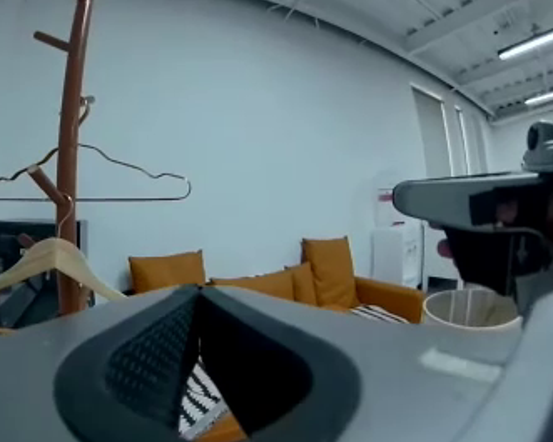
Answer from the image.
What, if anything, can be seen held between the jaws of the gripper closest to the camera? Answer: Nothing visible
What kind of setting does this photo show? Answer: It shows an indoor room with pale walls, a high ceiling and some furniture.
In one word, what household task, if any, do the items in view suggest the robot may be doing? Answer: Hanging
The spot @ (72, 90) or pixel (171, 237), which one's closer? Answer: the spot @ (72, 90)
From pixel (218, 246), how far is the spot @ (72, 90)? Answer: about 1.24 m
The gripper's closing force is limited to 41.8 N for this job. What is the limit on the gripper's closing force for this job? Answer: 41.8 N
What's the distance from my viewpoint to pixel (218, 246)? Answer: about 1.46 m
